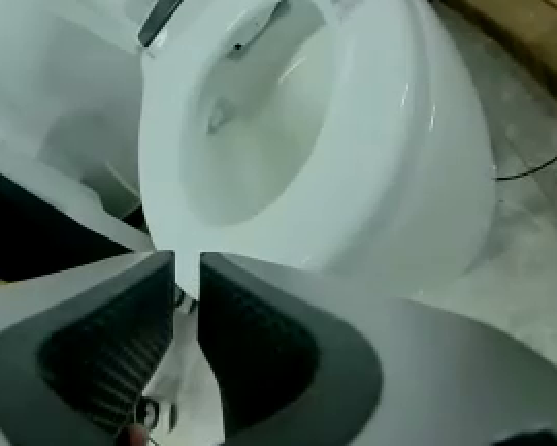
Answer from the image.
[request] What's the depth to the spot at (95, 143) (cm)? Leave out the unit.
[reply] 86.3
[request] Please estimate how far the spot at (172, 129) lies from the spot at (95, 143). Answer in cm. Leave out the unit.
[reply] 68.1
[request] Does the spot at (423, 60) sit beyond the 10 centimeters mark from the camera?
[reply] Yes.
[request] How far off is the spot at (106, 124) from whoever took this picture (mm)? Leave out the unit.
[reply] 800
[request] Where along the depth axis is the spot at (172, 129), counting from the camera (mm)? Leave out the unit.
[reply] 363
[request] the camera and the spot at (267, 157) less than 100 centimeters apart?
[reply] Yes.
